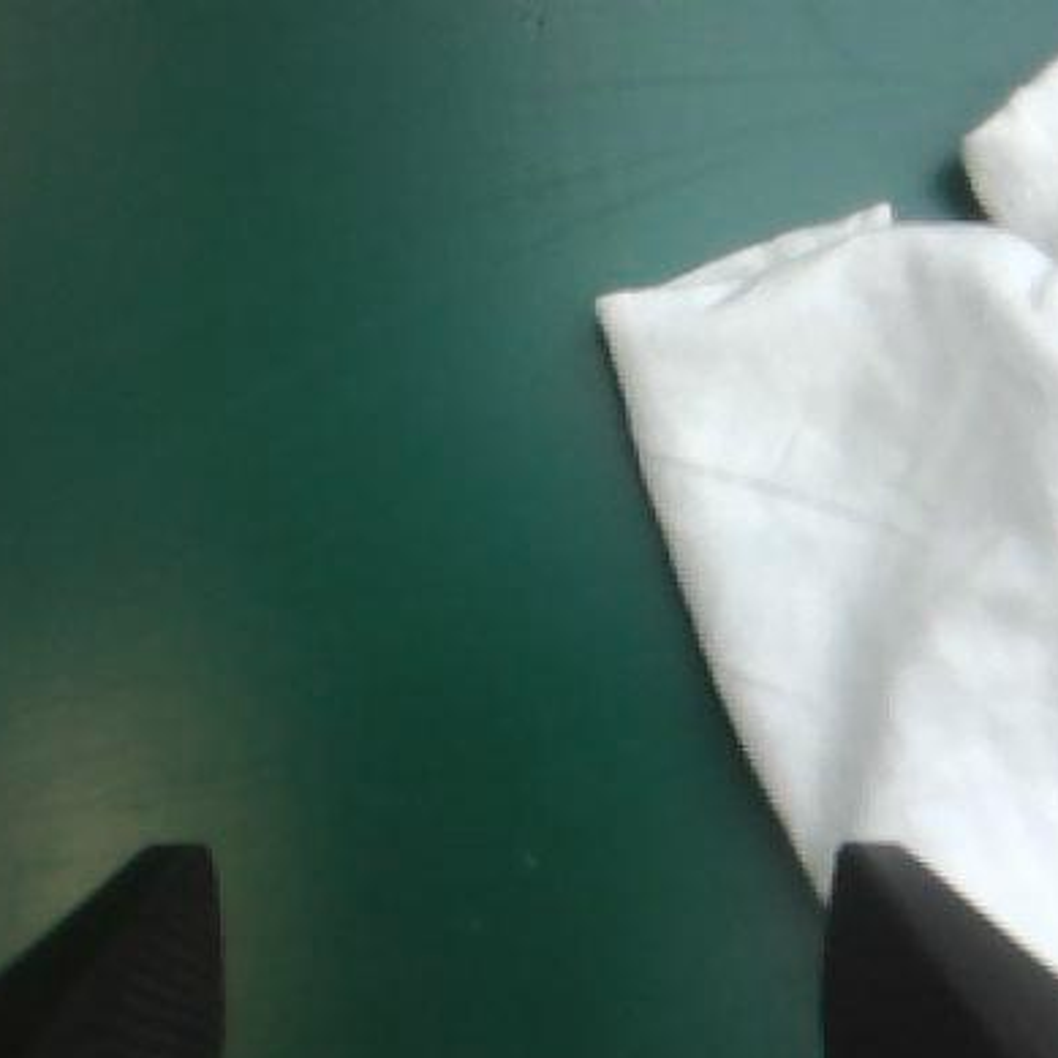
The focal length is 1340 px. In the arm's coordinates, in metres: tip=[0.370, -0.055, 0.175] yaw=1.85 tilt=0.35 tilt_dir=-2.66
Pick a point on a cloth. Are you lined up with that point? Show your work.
Cloth: pixel (1029, 488)
Going straight down, the gripper lands at: (574, 770)
Gap right in the image ≈ 0.070 m
Gap up in the image ≈ 0.043 m
Image right, in the arm's axes = (cos(yaw), sin(yaw)) = (cos(1.85), sin(1.85)) = (-0.276, 0.961)
Image up, in the arm's axes = (-sin(yaw), cos(yaw)) = (-0.961, -0.276)
Move = gap right × image right + gap up × image up = 0.070 × (-0.276, 0.961) + 0.043 × (-0.961, -0.276) = (-0.061, 0.055) m
New position = tip + move = (0.370, -0.055) + (-0.061, 0.055) = (0.309, 0.000) m
Length of the move = √((-0.061)² + 0.055²) = 0.082 m
Lined up (within 0.02 m)? 0.082 ≥ 0.02, so no
